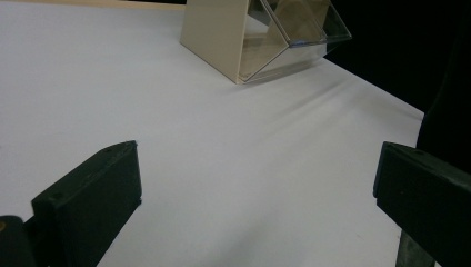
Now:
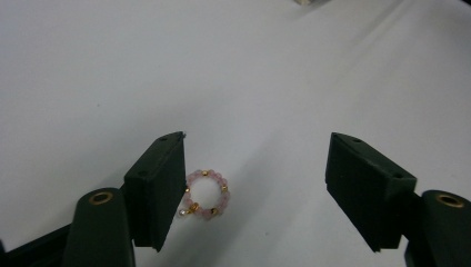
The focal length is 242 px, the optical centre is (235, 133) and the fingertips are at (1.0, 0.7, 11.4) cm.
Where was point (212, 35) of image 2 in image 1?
[143, 99]
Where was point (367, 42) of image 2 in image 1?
[292, 116]
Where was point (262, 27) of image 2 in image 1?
[193, 97]
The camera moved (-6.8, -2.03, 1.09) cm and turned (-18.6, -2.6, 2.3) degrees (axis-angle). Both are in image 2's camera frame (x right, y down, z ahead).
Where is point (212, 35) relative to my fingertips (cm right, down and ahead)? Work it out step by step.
In image 1: (143, 99)
Lens distortion: small
With the camera's turn undone = (143, 99) rotated by (18.6, 2.6, -2.3) degrees = (144, 17)
Parallax in x = 144 − 212 = -68 px
Pixels from centre = 144 − 235 = -91 px
Depth = (focal length × move right − pixels from centre × move ahead) ÷ parallax = (242 × (-6.8) − (-91) × 1.09) ÷ (-68) = (-1645.6 − (-99.19)) ÷ (-68) = -1546.41 ÷ (-68) = 22.7 cm
Right of the camera = (x − centre x) × depth ÷ focal length = (212 − 235) × 22.7 ÷ 242 = -2.2 cm
Down from the camera = (y − centre y) × depth ÷ focal length = (35 − 133) × 22.7 ÷ 242 = -9.2 cm
Offset = (right, down, depth) − fingertips = (-2.2, -9.2, 22.7) − (1.0, 0.7, 11.4) = (-3.2, -9.9, 11.3) cm
Between the fingers? no
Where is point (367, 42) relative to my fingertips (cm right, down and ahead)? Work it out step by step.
In image 1: (292, 116)
Lens distortion: small
With the camera's turn undone = (292, 116) rotated by (18.6, 2.6, -2.3) degrees = (307, 29)
Parallax in x = 307 − 367 = -60 px
Pixels from centre = 307 − 235 = 72 px
Depth = (focal length × move right − pixels from centre × move ahead) ÷ parallax = (242 × (-6.8) − 72 × 1.09) ÷ (-60) = (-1645.6 − 78.48) ÷ (-60) = -1724.08 ÷ (-60) = 28.7 cm
Right of the camera = (x − centre x) × depth ÷ focal length = (367 − 235) × 28.7 ÷ 242 = 15.7 cm
Down from the camera = (y − centre y) × depth ÷ focal length = (42 − 133) × 28.7 ÷ 242 = -10.8 cm
Offset = (right, down, depth) − fingertips = (15.7, -10.8, 28.7) − (1.0, 0.7, 11.4) = (14.7, -11.5, 17.3) cm
Between the fingers? no
